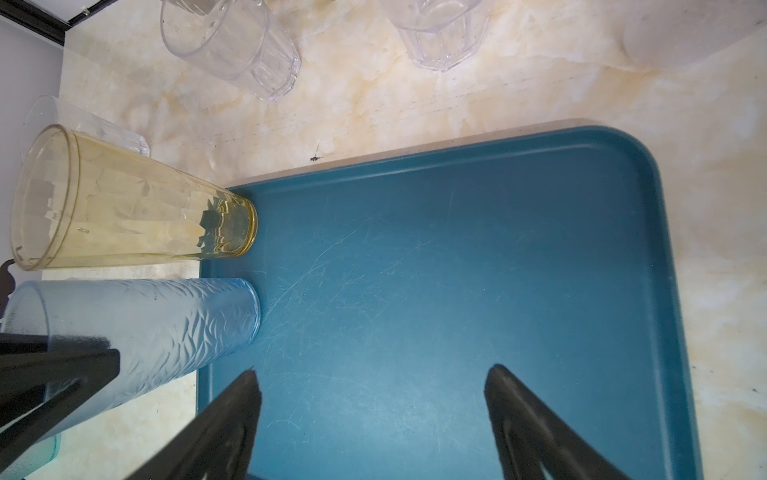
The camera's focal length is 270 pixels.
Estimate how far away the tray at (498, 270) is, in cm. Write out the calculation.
Physical span ≈ 31.1 cm
Edges: (261, 303), (678, 303)
Apparent span = 678 - 261 = 417 px
Distance from the camera = focal length · physical span / apparent span = 270 · 31.1 / 417 = 20.1 cm
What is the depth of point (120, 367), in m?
0.163
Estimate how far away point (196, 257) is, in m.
0.239
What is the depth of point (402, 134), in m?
0.234
